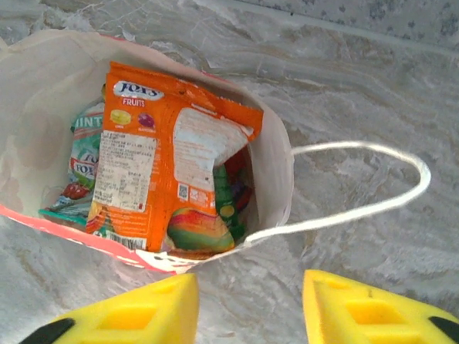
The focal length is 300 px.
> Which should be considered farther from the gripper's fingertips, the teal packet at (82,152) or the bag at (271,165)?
The teal packet.
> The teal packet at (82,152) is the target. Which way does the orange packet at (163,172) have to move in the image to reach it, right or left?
Left.
